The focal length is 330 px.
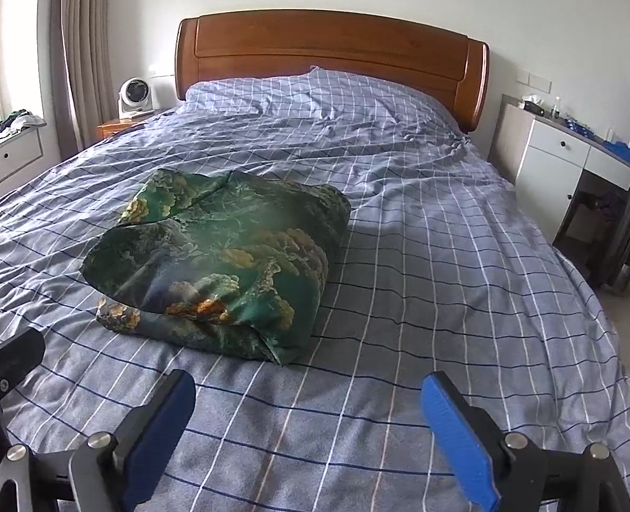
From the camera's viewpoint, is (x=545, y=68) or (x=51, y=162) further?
(x=51, y=162)

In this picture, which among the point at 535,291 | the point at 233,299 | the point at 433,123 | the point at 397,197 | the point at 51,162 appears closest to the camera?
the point at 233,299

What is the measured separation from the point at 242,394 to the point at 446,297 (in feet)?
1.122

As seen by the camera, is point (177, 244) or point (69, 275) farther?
point (69, 275)

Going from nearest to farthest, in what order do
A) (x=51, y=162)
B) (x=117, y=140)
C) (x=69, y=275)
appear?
(x=69, y=275) < (x=117, y=140) < (x=51, y=162)

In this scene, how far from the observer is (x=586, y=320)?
442 millimetres

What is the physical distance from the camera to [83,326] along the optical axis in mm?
344

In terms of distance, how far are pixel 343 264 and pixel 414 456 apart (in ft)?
1.035

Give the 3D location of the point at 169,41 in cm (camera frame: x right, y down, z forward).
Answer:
(-100.3, -154.2, 177.9)

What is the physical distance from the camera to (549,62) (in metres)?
1.422

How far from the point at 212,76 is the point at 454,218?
5.740ft

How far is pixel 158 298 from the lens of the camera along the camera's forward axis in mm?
299

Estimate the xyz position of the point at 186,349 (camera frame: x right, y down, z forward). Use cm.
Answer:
(-14.9, 10.6, 34.6)

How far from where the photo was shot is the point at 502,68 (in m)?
1.550

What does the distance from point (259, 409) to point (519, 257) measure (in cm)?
59.3

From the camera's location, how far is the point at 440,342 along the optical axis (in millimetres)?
401

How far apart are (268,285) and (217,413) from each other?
0.138 m

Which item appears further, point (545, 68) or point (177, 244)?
point (545, 68)

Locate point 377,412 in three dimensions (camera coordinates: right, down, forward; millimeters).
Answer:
(64, 157, 300)

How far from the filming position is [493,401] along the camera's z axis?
330 mm

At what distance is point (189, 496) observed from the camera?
0.691 feet

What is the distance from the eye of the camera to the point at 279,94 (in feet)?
4.943

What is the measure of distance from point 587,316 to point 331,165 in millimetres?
767
